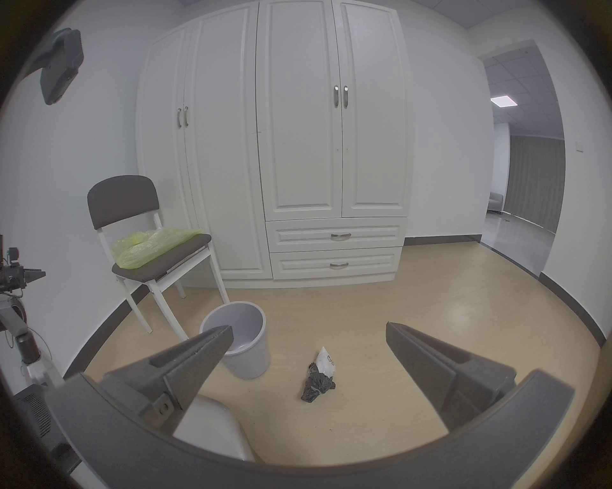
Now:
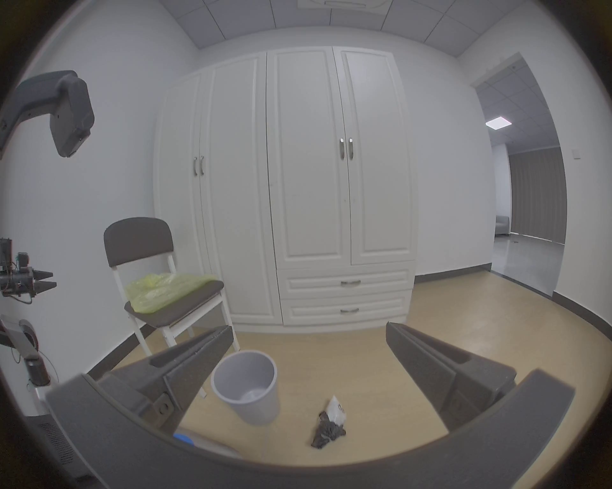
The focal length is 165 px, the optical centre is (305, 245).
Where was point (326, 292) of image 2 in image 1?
[316, 245]
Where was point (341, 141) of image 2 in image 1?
[336, 89]
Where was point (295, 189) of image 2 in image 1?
[285, 137]
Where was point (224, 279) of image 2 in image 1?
[212, 233]
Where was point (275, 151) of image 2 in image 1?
[265, 98]
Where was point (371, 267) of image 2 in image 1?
[362, 221]
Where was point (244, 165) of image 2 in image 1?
[232, 113]
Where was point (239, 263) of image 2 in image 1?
[227, 216]
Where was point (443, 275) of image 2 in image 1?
[433, 240]
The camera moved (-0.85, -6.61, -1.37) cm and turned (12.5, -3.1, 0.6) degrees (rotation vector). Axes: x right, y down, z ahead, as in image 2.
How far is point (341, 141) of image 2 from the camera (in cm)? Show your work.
Same point in image 1: (336, 89)
Lens distortion: too large to triangulate
Depth by eye ≈ 73.3 cm
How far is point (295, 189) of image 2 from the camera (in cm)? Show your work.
Same point in image 1: (285, 137)
Lens distortion: too large to triangulate
Depth by eye ≈ 78.9 cm
